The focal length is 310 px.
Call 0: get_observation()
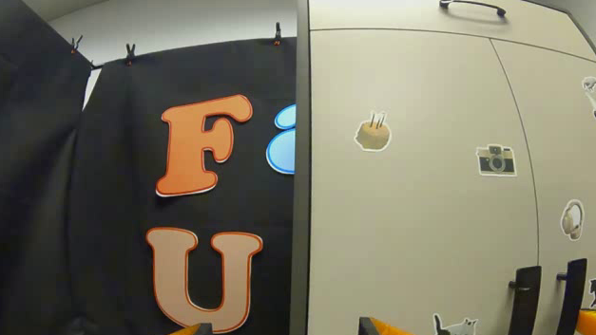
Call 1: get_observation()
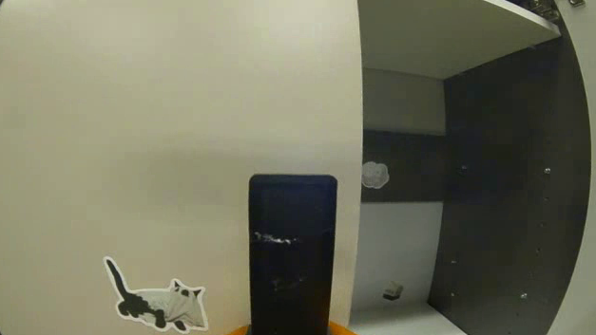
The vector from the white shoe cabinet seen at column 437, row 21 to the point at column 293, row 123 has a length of 0.25 m.
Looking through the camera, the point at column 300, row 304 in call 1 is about 0.10 m away.
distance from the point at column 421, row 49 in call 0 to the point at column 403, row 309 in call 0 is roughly 0.35 m
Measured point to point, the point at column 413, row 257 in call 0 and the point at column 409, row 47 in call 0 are 0.29 m apart.
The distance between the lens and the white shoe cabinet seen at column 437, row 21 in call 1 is 0.26 m.
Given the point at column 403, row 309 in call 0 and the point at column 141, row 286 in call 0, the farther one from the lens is the point at column 141, row 286 in call 0.
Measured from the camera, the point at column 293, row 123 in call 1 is 0.13 m away.
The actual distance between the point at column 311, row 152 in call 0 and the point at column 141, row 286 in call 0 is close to 0.69 m.
